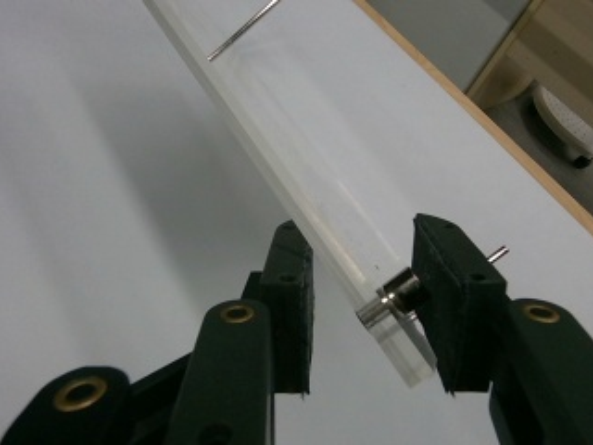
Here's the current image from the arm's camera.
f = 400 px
depth from camera for the spot at (x=456, y=108) ~0.459 metres
depth from camera for the spot at (x=219, y=158) ~0.318 metres
depth from camera for the spot at (x=299, y=403) ~0.226 metres
depth from camera for the spot at (x=321, y=306) ~0.264 metres
depth from camera for the spot at (x=584, y=214) ~0.440 metres
depth from camera for the spot at (x=590, y=162) ~1.599 metres
I'm checking: the spot at (x=553, y=82) further than 3.1 metres from the camera? Yes or no? No
